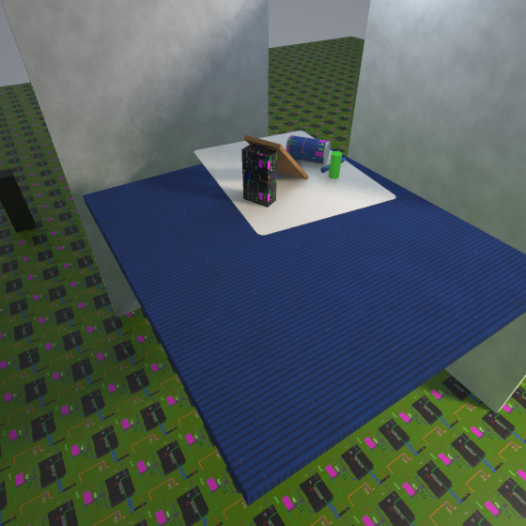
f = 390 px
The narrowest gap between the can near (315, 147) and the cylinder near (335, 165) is 2 inches.
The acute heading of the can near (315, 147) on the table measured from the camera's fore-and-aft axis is 68°.
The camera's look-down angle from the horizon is 40°.
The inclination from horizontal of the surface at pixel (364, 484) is 0°.
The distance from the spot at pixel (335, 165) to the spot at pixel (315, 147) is 4 inches.
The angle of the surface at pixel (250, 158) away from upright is 1°.
